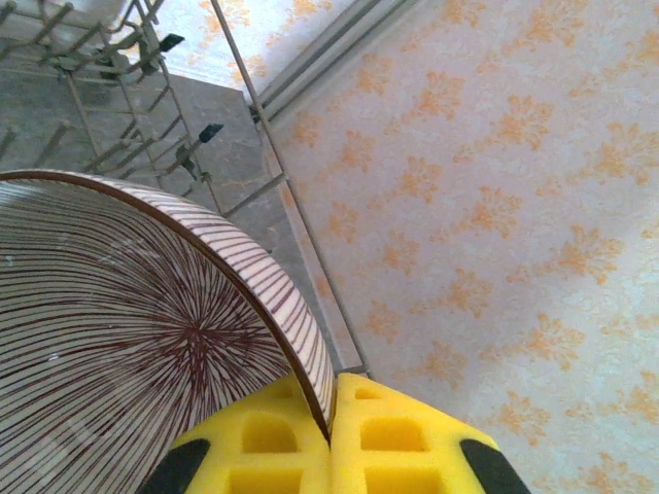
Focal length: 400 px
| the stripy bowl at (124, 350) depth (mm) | 129 |
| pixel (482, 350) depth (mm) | 449 |
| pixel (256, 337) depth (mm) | 120 |
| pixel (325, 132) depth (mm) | 548 |
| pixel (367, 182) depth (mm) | 517 |
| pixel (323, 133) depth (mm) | 550 |
